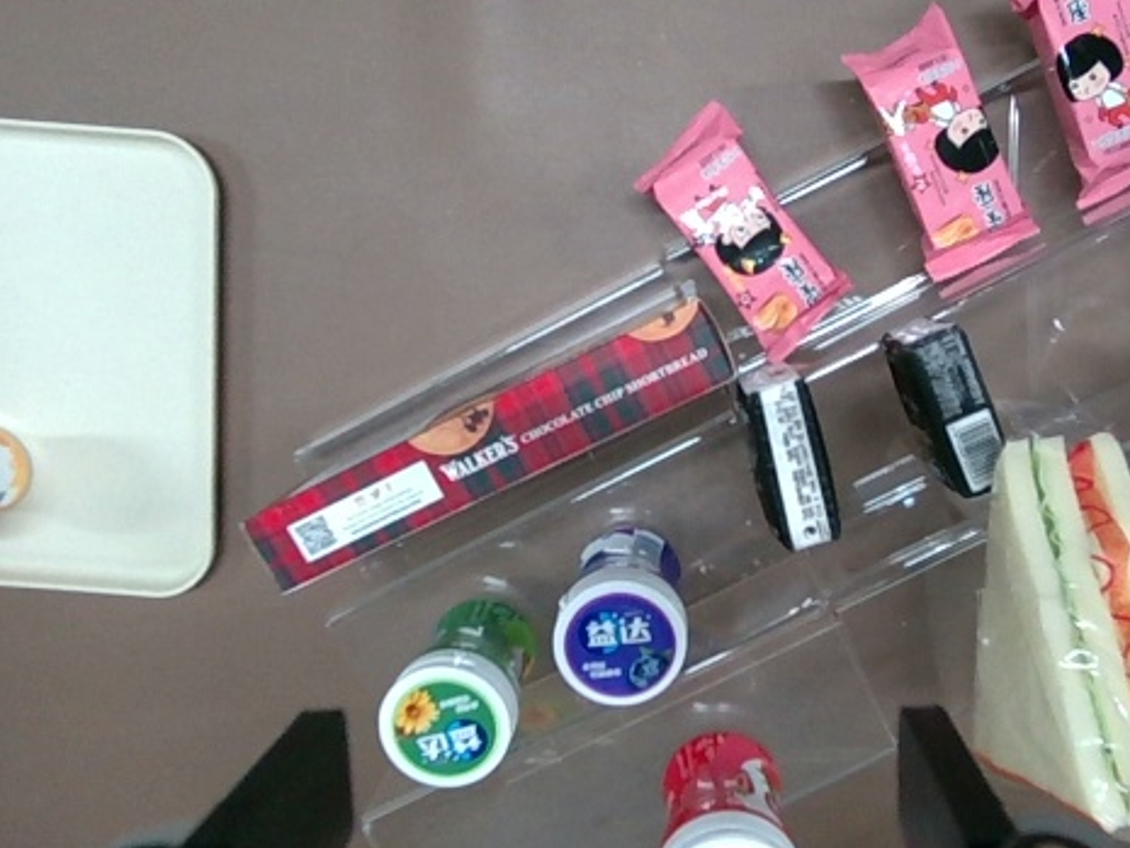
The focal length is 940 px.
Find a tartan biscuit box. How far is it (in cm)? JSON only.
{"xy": [487, 458], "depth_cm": 43.1}
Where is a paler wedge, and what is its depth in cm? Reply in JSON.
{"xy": [1094, 625], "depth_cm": 33.8}
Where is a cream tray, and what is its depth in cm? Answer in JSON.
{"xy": [49, 348], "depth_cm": 53.1}
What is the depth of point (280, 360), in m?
0.54
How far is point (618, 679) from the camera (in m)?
0.38
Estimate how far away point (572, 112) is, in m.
0.52
